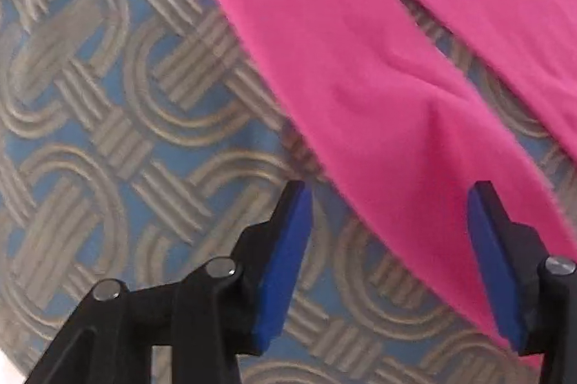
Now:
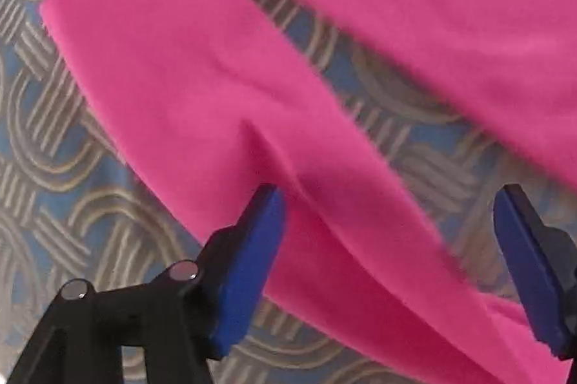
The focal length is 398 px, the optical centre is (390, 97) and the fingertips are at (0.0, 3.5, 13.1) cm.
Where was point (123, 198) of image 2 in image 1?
[268, 162]
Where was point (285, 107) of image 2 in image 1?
[459, 102]
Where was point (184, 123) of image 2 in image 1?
[355, 102]
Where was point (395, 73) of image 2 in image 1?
[508, 94]
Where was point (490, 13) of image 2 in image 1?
[566, 64]
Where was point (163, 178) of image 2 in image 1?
[333, 148]
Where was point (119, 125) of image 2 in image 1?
[291, 94]
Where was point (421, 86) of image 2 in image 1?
[525, 107]
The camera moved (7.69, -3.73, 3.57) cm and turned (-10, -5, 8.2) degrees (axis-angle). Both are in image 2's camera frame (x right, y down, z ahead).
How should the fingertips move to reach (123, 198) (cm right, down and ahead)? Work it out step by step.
Match in image 1: (268, 162)
Lens distortion: too large to triangulate
Depth ≈ 13.9 cm
Right of the camera ≈ -11.5 cm
Down from the camera ≈ 4.3 cm
From the fingertips = (right, down, depth) - fingertips = (-11.5, 4.3, 13.9) - (0.0, 3.5, 13.1) = (-11.5, 0.8, 0.8) cm
Would the fingertips close on that exact spot? no
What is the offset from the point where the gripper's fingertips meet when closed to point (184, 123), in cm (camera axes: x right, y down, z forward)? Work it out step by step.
Match in image 1: (355, 102)
Lens distortion: too large to triangulate
Depth ≈ 13.9 cm
Right of the camera ≈ -8.0 cm
Down from the camera ≈ 1.0 cm
From the fingertips = (right, down, depth) - fingertips = (-8.0, 1.0, 13.9) - (0.0, 3.5, 13.1) = (-8.0, -2.5, 0.8) cm
Would the fingertips close on that exact spot? no
